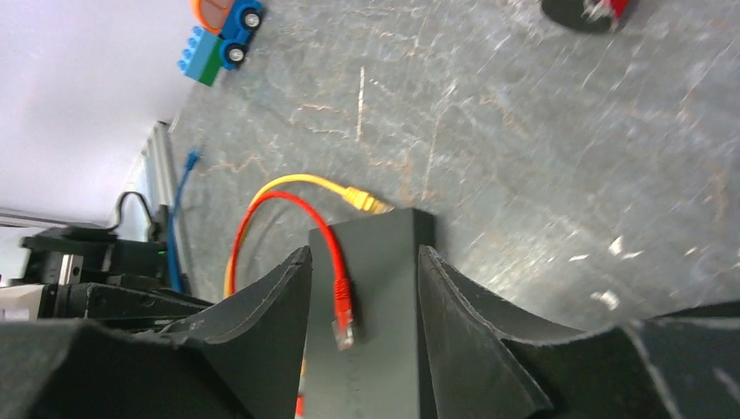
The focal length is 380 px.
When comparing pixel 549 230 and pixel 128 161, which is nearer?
pixel 549 230

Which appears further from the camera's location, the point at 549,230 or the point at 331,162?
the point at 331,162

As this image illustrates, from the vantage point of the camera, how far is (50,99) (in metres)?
0.602

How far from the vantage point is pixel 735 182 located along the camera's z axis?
15.3 centimetres

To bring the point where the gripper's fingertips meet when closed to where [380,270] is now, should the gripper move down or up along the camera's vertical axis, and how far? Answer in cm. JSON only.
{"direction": "down", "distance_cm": 2.0}

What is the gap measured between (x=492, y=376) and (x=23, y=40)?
2.466 ft

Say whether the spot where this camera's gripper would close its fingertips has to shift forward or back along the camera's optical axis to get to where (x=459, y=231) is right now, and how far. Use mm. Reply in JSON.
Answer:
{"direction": "forward", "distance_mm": 84}

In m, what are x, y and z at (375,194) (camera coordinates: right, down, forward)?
(0.006, -0.013, 0.289)

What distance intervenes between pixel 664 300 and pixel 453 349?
130 millimetres

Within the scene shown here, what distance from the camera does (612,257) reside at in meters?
0.177

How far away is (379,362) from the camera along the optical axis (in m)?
0.226

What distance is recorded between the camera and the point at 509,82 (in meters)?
0.231

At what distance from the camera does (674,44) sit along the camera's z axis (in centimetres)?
17.6

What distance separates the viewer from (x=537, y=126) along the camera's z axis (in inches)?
8.39

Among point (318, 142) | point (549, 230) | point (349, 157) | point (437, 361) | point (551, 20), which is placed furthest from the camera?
point (318, 142)

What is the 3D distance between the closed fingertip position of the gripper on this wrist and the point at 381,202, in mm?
135

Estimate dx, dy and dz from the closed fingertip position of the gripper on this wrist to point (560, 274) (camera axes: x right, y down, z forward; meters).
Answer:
(0.099, 0.015, 0.041)

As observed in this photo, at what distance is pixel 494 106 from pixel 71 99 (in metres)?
0.695

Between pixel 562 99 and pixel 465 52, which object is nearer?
pixel 562 99

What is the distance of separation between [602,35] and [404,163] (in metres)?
0.138

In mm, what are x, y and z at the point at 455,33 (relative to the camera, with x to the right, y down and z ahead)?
(62, -126, 266)

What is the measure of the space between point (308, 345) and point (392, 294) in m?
0.083

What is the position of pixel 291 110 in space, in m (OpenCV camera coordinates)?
(-0.080, -0.105, 0.395)

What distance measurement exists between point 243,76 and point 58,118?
0.383 meters

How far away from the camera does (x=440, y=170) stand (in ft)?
0.830

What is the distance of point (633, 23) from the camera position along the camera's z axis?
0.190 metres

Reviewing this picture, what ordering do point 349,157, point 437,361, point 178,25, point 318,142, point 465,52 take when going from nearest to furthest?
point 437,361 < point 465,52 < point 349,157 < point 318,142 < point 178,25
